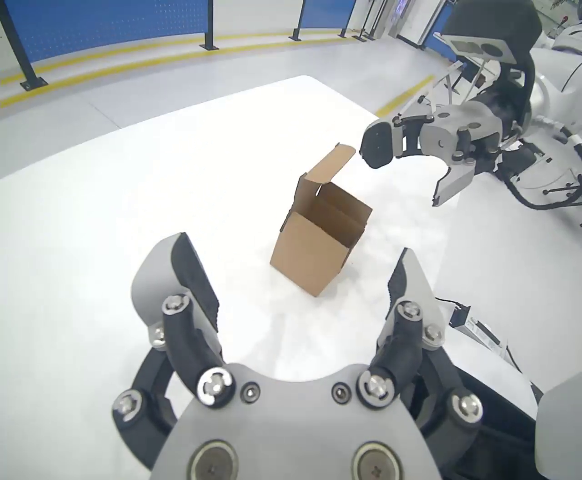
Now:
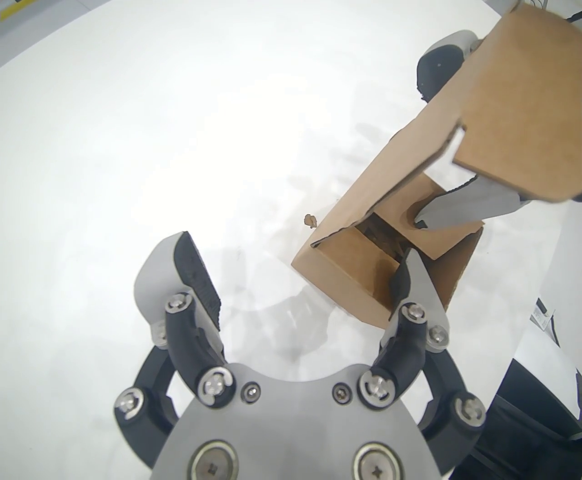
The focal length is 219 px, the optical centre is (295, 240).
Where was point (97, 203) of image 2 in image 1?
[150, 229]
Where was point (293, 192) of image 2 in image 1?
[268, 226]
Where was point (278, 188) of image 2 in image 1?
[260, 224]
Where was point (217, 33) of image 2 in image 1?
[222, 144]
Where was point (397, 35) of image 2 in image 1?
[326, 145]
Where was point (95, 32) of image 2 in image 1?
[147, 137]
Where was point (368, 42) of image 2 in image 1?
[309, 150]
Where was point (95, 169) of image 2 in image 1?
[149, 211]
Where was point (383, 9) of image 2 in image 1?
[317, 131]
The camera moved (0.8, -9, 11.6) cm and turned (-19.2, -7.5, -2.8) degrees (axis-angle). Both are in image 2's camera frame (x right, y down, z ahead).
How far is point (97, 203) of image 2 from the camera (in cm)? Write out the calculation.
Same point in image 1: (150, 229)
Lens distortion: too large to triangulate
Estimated depth: about 16.8 cm
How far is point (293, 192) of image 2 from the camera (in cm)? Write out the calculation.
Same point in image 1: (268, 226)
Lens distortion: small
With the camera's turn undone = (268, 226) rotated by (19.2, 7.5, 2.8) degrees = (299, 147)
Parallax in y = 147 - 192 = -45 px
Pixels from centre = 147 - 240 = -93 px
Depth = (focal length * move down - pixels from centre * move ahead) / parallax = (219 * (-9) - (-93) * 11.6) / (-45) = (-1971 - (-1078.8)) / (-45) = -892.2 / (-45) = 19.8 cm
